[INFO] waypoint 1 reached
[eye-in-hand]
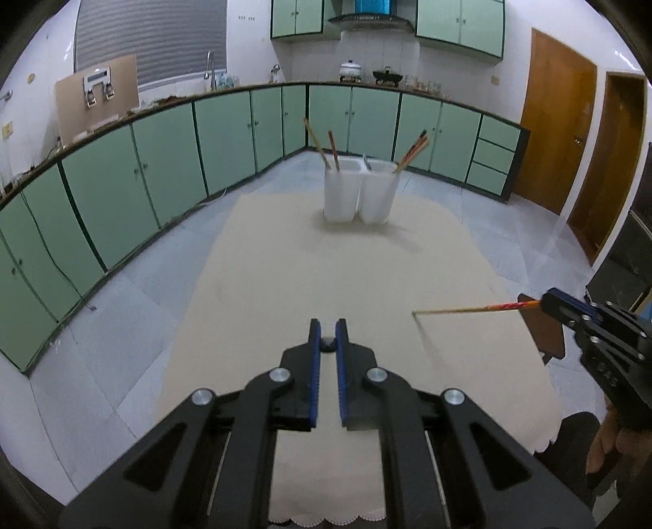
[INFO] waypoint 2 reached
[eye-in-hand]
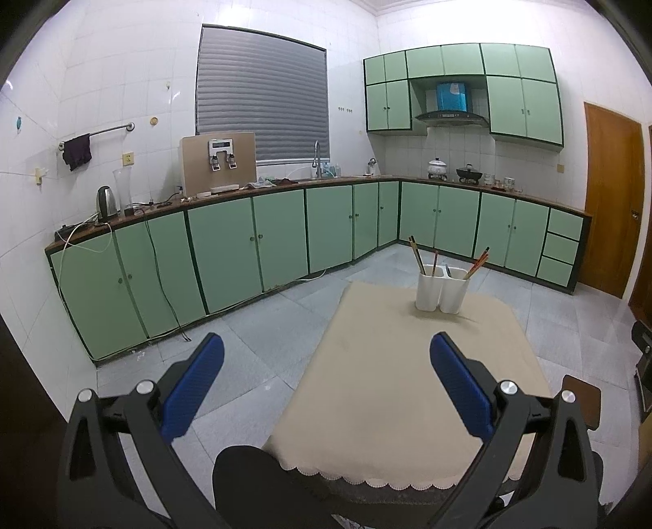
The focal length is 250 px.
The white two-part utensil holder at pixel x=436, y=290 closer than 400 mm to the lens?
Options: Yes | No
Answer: No
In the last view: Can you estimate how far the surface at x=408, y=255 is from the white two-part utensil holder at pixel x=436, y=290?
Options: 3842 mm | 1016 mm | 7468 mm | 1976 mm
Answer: 1976 mm
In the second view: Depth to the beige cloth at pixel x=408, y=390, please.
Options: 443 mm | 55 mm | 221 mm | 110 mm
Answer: 443 mm
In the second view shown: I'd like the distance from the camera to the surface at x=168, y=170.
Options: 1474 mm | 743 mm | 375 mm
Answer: 1474 mm
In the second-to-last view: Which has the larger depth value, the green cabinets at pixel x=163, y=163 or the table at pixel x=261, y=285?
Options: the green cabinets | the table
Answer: the green cabinets
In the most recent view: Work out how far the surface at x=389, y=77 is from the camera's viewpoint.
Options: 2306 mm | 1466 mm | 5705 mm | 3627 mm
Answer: 2306 mm
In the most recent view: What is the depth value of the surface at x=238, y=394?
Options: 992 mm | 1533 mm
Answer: 992 mm
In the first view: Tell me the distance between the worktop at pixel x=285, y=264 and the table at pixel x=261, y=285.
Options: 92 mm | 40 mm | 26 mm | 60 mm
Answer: 60 mm
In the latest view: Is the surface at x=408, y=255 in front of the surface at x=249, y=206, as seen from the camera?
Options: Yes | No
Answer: No
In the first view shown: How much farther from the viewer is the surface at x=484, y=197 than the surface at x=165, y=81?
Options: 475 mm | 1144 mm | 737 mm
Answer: 737 mm
